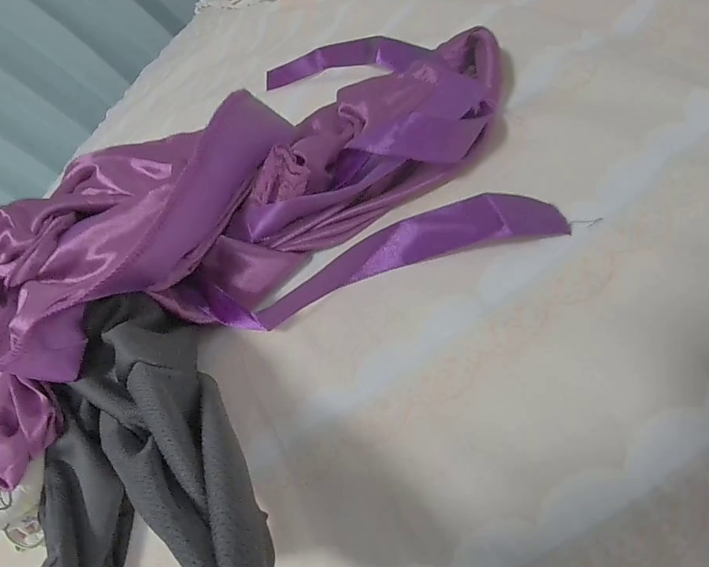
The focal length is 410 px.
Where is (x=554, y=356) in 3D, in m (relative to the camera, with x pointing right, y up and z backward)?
(0.065, -0.020, -0.130)

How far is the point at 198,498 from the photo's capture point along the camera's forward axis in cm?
9.5

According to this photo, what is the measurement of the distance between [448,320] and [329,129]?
133mm

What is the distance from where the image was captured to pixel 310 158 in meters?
0.201

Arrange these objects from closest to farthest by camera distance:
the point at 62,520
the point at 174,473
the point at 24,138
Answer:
the point at 174,473 < the point at 62,520 < the point at 24,138

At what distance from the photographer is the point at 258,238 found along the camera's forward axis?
200mm

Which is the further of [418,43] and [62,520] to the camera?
[418,43]

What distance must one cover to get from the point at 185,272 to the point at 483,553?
0.171 meters

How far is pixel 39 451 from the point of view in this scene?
6.19 inches

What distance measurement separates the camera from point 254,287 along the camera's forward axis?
19.9 centimetres

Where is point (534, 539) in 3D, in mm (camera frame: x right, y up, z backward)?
(55, -67, -101)

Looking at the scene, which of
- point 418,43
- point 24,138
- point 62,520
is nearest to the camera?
point 62,520

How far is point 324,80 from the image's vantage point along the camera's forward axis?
305 millimetres

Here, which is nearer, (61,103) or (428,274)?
(428,274)

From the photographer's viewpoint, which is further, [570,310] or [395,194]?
[395,194]

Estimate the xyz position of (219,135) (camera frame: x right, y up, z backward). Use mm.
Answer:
(-62, 74, -193)

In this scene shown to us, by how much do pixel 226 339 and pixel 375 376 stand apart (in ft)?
0.298

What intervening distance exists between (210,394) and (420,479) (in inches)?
2.97

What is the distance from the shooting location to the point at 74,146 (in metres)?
1.199

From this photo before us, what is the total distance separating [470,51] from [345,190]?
0.102 m

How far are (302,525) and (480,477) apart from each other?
6.5 cm

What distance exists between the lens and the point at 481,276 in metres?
0.160

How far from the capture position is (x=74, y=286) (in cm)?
16.5
